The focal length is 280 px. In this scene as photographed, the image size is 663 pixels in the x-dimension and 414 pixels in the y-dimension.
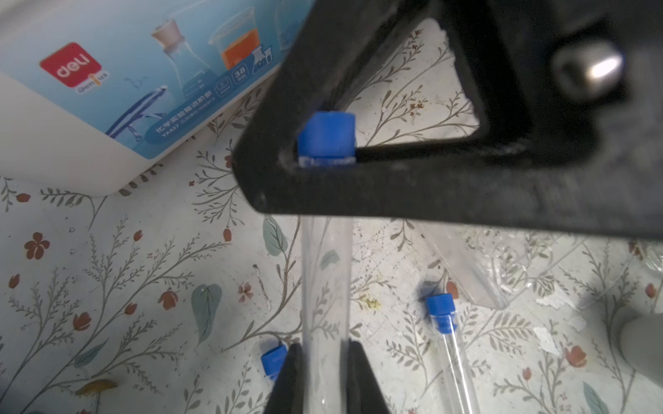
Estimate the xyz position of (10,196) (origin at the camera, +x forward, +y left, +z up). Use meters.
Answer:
(0.194, 0.228, 0.007)

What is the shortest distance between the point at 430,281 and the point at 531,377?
0.252 ft

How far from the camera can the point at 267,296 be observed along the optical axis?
0.184 meters

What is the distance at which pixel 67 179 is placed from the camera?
0.152 metres

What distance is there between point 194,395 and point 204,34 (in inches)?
7.55

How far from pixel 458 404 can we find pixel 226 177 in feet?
0.655

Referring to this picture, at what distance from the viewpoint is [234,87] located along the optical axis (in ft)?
0.617

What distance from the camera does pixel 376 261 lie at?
19.0 centimetres

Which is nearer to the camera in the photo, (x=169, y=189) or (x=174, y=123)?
(x=174, y=123)

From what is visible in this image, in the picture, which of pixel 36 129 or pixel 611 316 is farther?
pixel 611 316

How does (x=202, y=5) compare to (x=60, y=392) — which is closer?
(x=202, y=5)

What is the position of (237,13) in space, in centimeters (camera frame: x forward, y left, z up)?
(14.4, 5.0, 9.5)

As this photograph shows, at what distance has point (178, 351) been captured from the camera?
0.580 feet

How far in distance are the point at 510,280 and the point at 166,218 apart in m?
0.233

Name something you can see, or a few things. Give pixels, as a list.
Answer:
- clear test tube (324, 275)

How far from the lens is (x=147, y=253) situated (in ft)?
0.617

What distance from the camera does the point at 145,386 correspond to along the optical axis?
172 millimetres

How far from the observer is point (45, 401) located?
169mm
